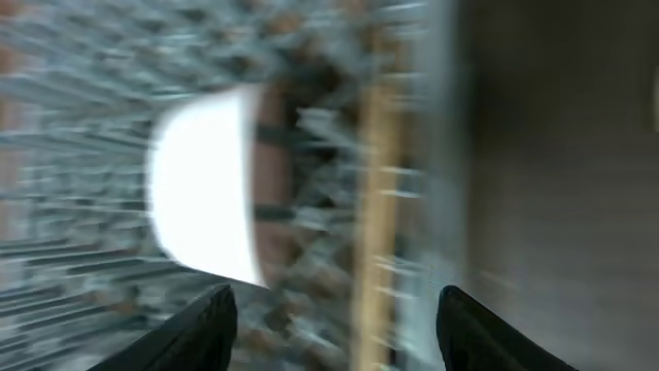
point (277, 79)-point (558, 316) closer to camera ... Point (558, 316).
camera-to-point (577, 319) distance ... 7.6 in.
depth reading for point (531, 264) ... 8.0 in.
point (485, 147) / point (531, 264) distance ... 3.0 in.
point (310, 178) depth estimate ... 10.1 in.
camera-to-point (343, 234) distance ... 9.6 in.
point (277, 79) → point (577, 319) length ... 10.4 in.
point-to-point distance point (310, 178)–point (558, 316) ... 7.2 in.
